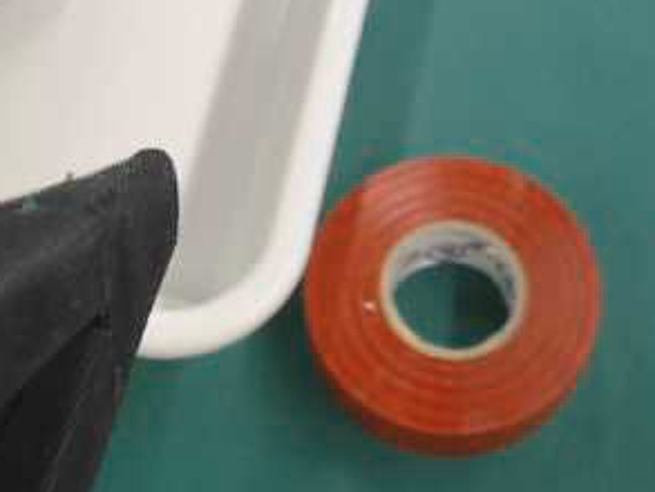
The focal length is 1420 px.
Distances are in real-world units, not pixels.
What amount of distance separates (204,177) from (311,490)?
0.091 m

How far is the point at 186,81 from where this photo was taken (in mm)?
402

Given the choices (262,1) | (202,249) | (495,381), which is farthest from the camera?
(262,1)

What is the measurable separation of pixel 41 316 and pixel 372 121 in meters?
0.277

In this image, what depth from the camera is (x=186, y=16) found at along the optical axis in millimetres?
411

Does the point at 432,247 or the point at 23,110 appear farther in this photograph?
the point at 23,110

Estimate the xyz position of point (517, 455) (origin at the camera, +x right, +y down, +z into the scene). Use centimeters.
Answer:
(4.7, 5.2, 35.5)

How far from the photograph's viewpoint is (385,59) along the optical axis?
0.403 m

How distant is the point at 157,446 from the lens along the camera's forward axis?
1.176 ft

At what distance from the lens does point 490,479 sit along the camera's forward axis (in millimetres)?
353

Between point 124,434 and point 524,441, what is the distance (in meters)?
0.099

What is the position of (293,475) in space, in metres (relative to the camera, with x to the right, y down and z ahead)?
(-0.008, 0.056, 0.355)

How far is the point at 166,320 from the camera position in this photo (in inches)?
12.82

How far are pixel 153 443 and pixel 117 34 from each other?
0.121 meters

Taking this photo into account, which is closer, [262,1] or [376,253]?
[376,253]

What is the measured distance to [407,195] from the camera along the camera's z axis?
36.4 centimetres

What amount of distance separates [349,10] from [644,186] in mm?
95

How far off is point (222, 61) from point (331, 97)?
0.063 metres

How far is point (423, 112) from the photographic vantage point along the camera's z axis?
39.6 centimetres

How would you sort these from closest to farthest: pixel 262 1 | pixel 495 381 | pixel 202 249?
pixel 495 381 < pixel 202 249 < pixel 262 1

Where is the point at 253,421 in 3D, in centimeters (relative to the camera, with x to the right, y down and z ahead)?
(-1.8, 4.4, 36.1)

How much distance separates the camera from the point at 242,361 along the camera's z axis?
0.367 metres
